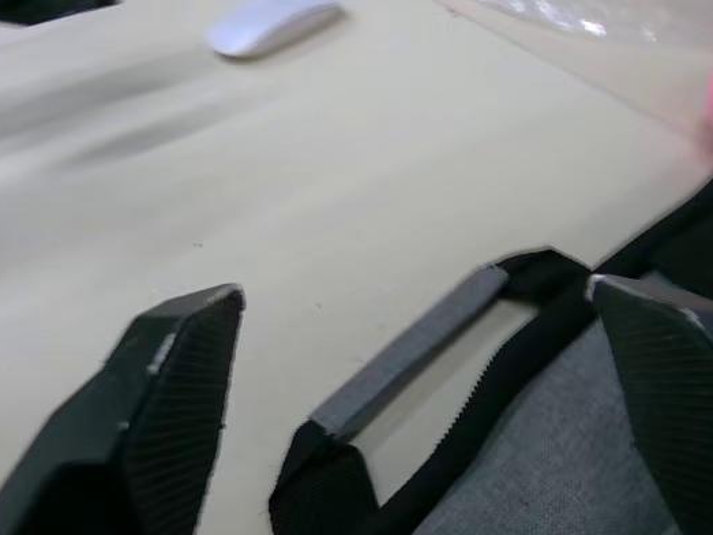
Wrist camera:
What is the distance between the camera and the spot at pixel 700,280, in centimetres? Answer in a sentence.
The spot at pixel 700,280 has a depth from the camera of 15.4 centimetres.
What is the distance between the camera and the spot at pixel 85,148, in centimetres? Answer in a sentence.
The spot at pixel 85,148 has a depth from the camera of 32.8 centimetres.
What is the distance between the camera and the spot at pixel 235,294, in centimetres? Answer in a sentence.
The spot at pixel 235,294 has a depth from the camera of 10.2 centimetres.
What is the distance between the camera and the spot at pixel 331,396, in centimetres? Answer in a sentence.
The spot at pixel 331,396 has a depth from the camera of 19.9 centimetres.
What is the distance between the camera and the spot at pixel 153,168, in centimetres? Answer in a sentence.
The spot at pixel 153,168 has a depth from the camera of 30.8 centimetres.
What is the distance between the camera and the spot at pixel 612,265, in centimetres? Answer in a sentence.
The spot at pixel 612,265 has a depth from the camera of 16.6 centimetres.
